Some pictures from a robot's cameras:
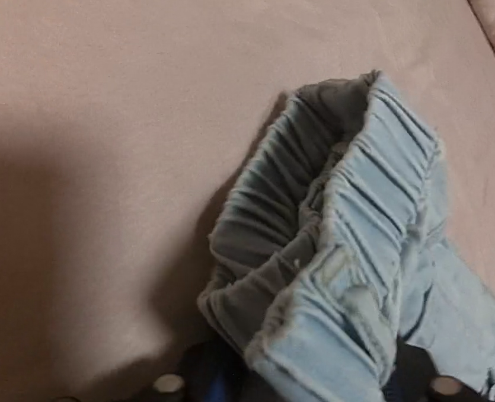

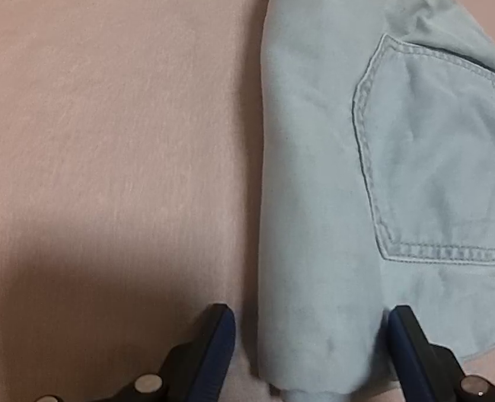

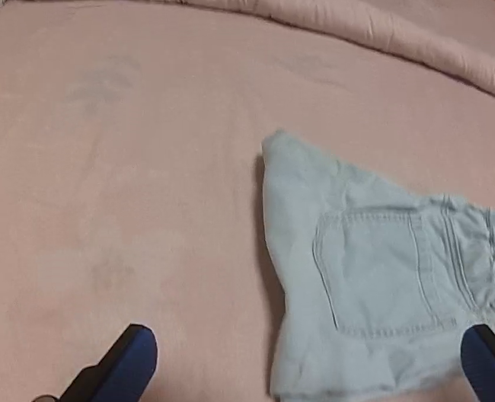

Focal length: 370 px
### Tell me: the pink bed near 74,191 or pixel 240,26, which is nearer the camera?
pink bed near 74,191

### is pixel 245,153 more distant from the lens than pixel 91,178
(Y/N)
Y

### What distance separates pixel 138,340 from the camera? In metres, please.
0.104

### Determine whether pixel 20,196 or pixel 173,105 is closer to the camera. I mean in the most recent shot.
pixel 20,196

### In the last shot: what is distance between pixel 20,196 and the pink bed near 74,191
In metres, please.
0.054

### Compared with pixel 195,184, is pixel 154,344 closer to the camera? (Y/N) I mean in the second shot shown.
Y

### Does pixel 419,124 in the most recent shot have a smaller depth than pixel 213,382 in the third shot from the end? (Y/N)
N

